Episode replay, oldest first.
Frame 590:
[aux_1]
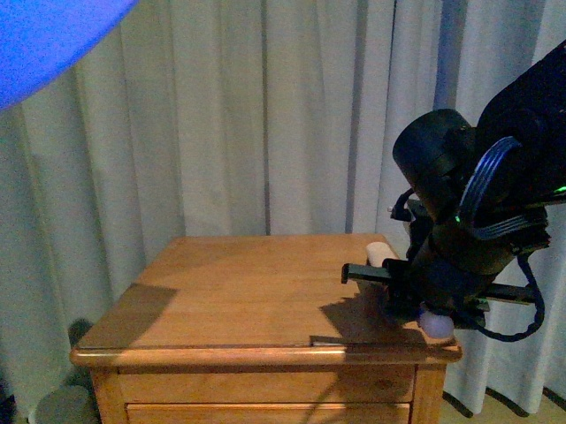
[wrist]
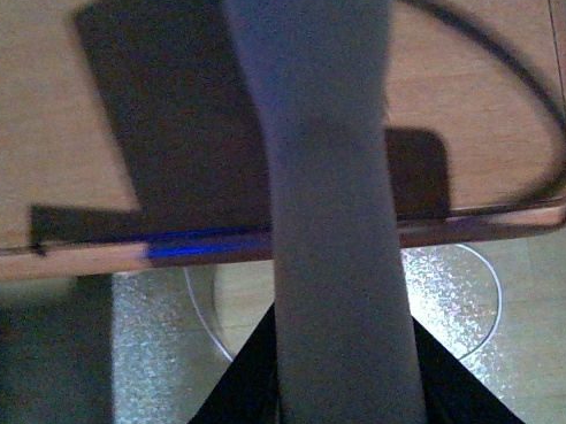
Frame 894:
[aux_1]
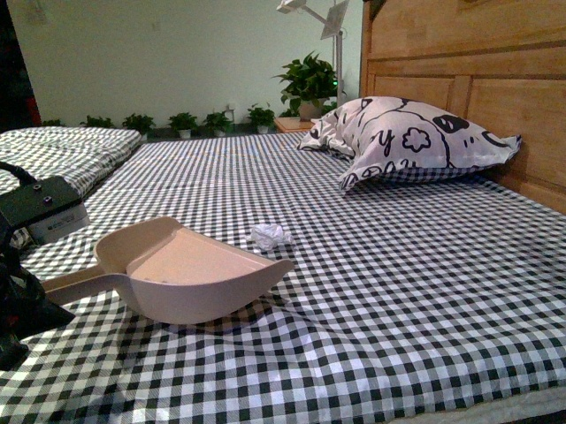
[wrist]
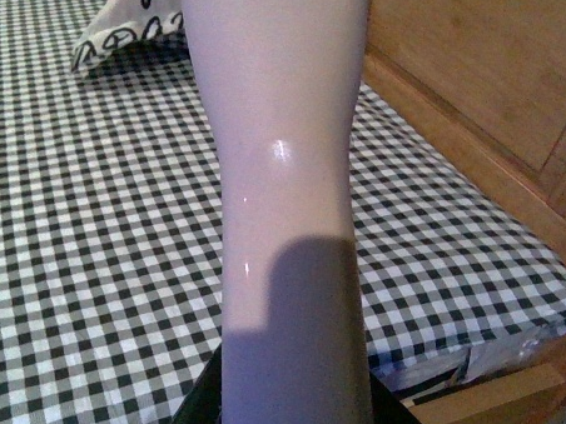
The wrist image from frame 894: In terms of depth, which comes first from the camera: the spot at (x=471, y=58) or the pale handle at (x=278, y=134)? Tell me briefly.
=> The pale handle at (x=278, y=134), it seems.
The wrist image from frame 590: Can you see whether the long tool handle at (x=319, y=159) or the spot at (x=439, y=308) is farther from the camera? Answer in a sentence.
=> That's the spot at (x=439, y=308).
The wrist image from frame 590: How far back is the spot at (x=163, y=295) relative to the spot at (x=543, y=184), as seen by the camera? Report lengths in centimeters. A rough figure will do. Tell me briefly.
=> Close to 56 cm.
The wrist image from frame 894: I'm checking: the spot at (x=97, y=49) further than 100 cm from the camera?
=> No.
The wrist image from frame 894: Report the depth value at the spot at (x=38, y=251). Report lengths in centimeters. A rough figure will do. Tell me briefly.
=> Maybe 44 cm.
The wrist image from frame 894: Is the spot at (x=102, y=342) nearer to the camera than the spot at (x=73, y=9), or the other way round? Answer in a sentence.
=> The spot at (x=102, y=342) is nearer.
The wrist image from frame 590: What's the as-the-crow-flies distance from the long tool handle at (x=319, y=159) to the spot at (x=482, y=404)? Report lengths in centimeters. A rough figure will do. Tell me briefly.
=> roughly 5 cm
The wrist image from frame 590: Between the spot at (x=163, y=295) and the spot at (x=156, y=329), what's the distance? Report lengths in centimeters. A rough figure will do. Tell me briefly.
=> About 5 cm.
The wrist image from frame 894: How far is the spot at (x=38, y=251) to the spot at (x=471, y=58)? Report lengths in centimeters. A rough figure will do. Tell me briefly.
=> About 51 cm.
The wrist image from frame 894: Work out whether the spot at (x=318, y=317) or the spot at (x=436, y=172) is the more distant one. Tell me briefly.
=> The spot at (x=436, y=172), by depth.
